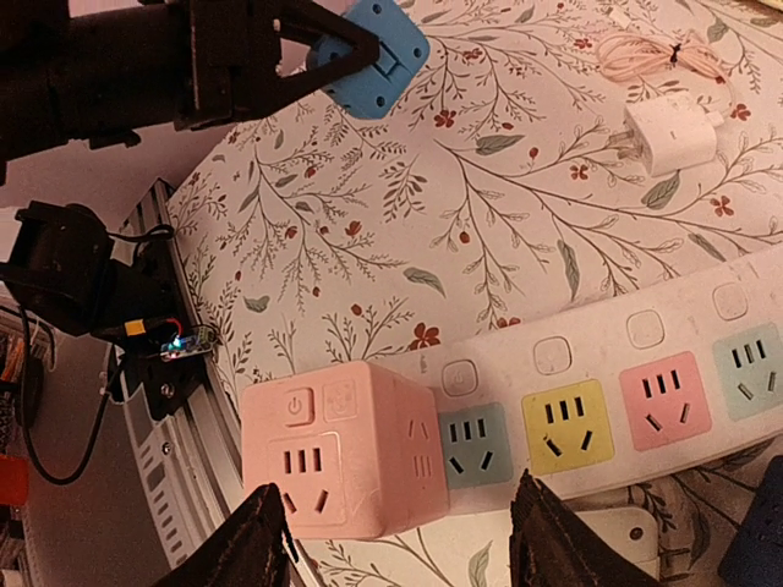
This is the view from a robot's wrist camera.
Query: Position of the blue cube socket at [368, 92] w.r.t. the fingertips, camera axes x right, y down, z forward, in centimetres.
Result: (-1.5, -15.9, 11.3)
